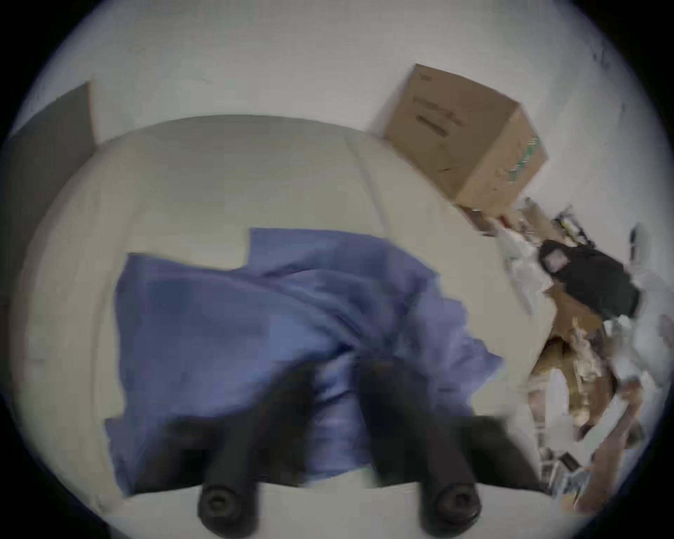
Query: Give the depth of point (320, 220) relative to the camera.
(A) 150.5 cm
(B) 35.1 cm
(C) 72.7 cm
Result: (B)
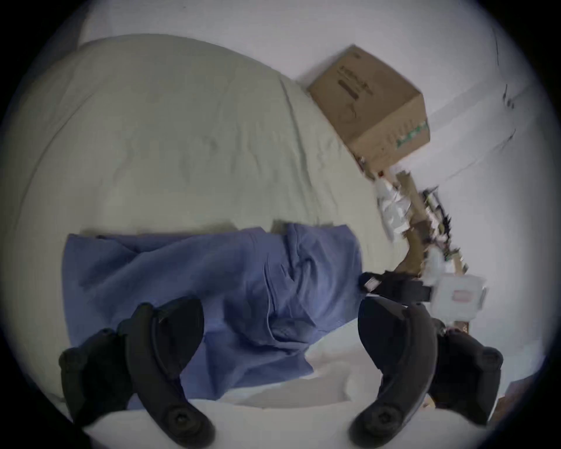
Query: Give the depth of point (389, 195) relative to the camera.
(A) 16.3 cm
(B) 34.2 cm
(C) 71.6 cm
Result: (C)
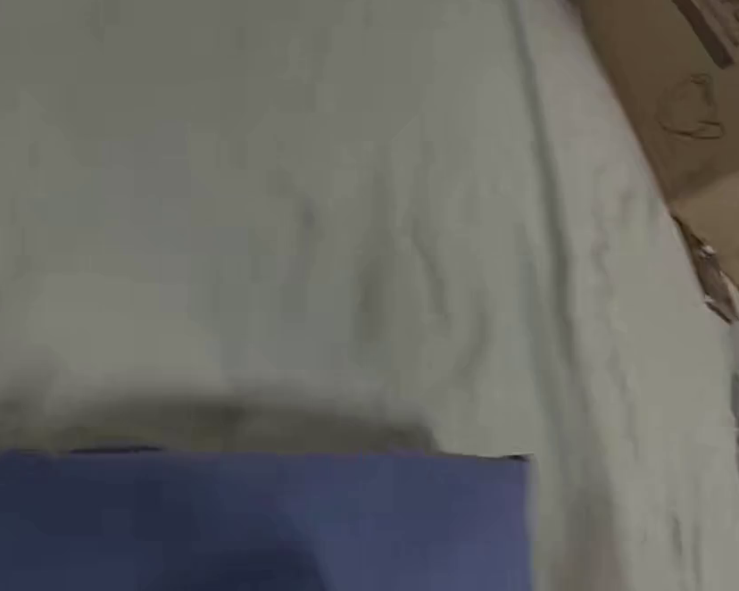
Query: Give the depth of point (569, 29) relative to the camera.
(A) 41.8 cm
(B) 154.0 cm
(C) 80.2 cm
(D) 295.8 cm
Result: (C)
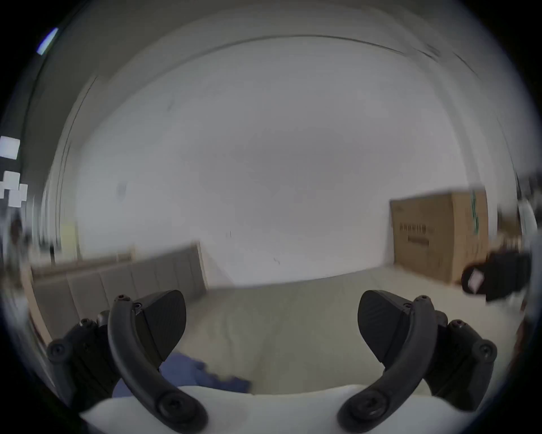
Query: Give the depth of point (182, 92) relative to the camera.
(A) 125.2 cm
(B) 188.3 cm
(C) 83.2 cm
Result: (A)
